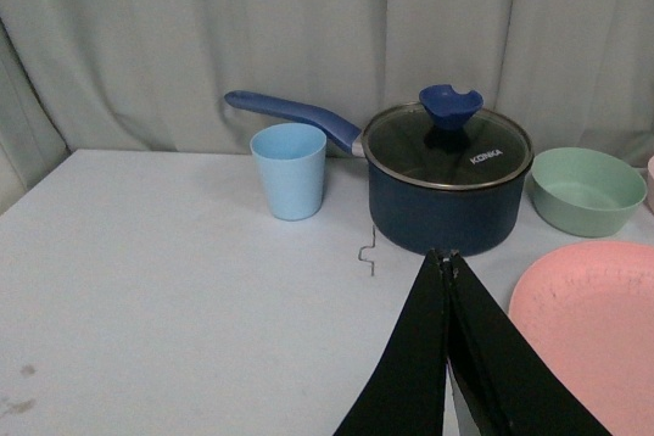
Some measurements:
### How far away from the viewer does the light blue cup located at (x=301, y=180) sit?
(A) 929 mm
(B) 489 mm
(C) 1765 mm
(B)

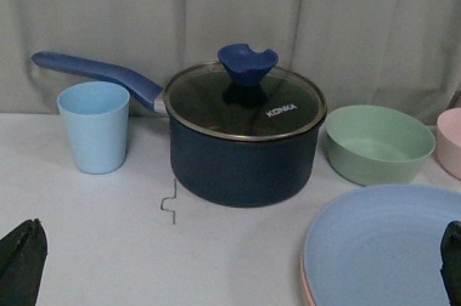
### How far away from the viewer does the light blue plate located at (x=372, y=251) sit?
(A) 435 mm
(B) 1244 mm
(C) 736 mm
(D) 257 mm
(A)

